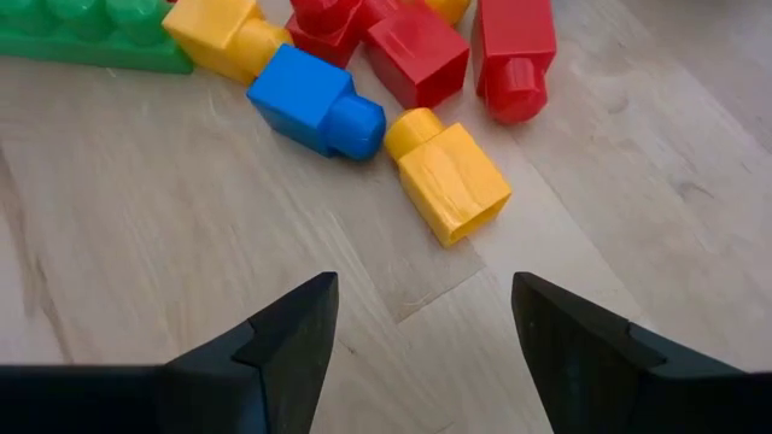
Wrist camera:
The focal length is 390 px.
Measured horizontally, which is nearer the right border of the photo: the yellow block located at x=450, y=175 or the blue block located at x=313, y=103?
The yellow block
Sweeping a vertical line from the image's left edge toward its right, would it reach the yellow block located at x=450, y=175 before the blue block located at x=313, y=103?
No
